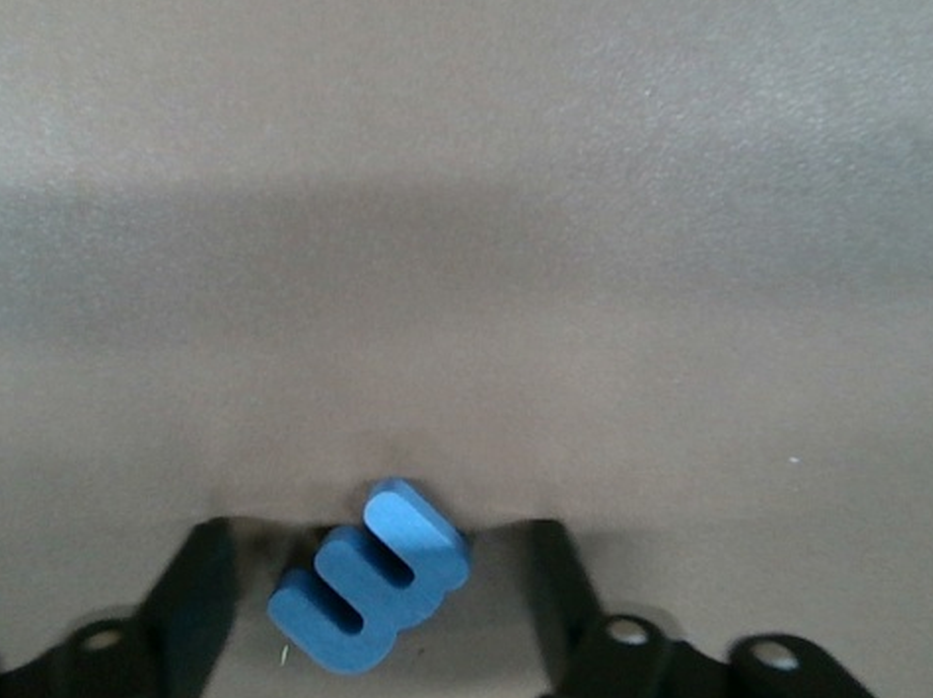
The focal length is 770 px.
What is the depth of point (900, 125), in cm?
13.8
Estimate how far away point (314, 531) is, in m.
0.153
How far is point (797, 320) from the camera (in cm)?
14.3
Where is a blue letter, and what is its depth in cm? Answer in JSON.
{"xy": [369, 580], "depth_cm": 14.5}
